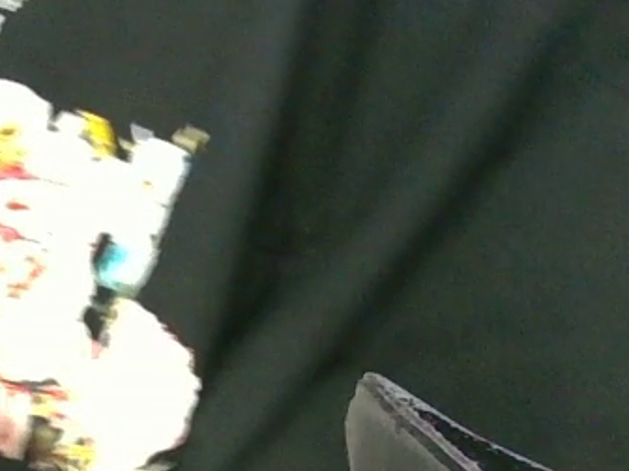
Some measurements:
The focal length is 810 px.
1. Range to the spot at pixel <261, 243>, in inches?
10.3 inches
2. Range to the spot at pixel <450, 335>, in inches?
10.1 inches
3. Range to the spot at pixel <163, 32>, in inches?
11.4 inches
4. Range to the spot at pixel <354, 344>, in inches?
10.3 inches
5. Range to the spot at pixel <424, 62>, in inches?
10.8 inches
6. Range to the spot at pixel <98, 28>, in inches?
11.6 inches
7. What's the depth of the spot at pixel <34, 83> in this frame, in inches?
11.6 inches
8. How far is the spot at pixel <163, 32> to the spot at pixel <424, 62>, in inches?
3.6 inches
